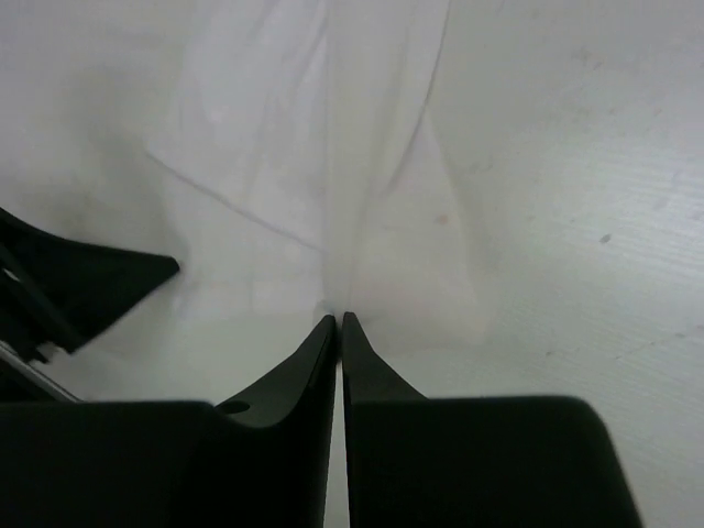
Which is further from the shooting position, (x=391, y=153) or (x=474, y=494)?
(x=391, y=153)

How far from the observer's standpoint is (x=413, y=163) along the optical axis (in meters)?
0.243

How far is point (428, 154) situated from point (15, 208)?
36.0 cm

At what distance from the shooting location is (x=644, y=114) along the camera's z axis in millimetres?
203

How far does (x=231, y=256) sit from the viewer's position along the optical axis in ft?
0.937

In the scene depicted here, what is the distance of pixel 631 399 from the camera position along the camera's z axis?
0.202 meters

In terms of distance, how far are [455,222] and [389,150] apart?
57 millimetres

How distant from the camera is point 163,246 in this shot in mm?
307

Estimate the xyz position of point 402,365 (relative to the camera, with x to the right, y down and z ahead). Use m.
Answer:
(0.027, 0.055, 0.243)

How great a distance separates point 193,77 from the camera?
11.88 inches

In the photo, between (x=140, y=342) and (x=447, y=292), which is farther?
(x=140, y=342)

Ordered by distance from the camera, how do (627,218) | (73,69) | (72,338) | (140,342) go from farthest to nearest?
(73,69), (140,342), (72,338), (627,218)

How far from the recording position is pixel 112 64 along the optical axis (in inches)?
13.05

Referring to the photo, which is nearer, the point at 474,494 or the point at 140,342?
the point at 474,494

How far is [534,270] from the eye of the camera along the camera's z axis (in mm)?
219

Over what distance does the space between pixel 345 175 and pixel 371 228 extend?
0.036 m

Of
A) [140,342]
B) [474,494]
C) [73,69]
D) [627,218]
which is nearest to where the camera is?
[474,494]

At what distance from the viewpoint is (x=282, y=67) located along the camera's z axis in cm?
27.5

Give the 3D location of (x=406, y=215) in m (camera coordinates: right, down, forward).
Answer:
(0.030, -0.030, 0.244)

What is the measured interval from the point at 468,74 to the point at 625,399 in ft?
0.600

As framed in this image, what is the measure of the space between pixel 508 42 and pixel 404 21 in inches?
2.40

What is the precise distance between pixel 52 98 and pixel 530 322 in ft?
1.333

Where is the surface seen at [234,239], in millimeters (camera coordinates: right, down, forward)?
(-78, -19, 285)
